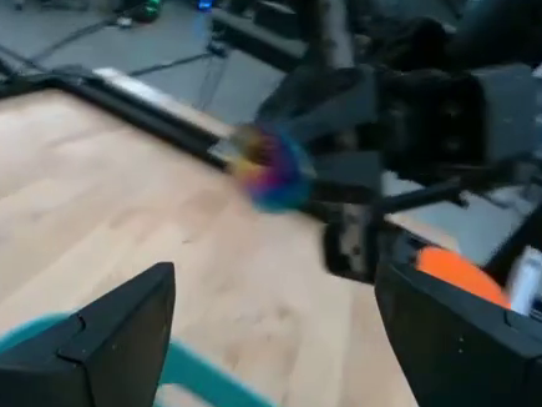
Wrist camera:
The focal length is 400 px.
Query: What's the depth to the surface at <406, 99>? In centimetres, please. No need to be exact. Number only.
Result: 22
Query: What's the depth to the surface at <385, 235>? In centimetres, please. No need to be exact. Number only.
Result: 25
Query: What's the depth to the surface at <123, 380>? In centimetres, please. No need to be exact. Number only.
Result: 7
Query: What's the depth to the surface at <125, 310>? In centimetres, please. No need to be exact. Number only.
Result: 7
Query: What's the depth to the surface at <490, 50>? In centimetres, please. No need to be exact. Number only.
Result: 25
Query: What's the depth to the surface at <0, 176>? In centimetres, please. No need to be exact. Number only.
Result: 41
